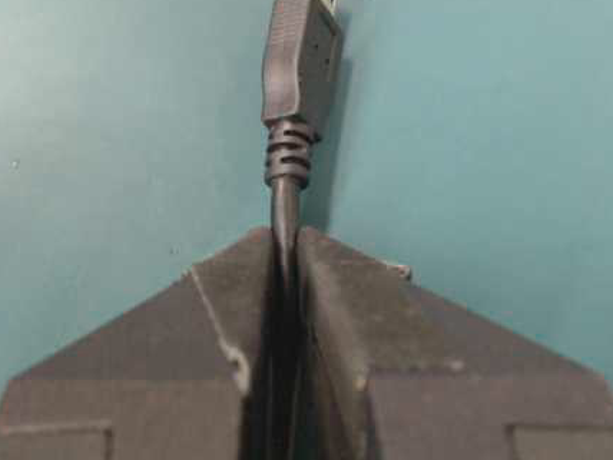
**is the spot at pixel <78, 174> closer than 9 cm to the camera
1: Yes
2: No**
2: No

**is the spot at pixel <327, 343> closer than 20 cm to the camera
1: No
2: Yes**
2: Yes

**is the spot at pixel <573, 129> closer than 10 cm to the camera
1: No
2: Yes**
1: No

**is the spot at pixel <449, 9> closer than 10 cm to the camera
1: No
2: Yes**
1: No

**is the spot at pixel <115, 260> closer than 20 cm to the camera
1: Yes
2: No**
1: Yes

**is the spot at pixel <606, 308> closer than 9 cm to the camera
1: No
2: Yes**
1: No

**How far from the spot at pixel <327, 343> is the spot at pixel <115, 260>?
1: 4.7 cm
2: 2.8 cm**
1: 4.7 cm

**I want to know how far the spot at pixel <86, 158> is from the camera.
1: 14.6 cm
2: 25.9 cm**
1: 14.6 cm

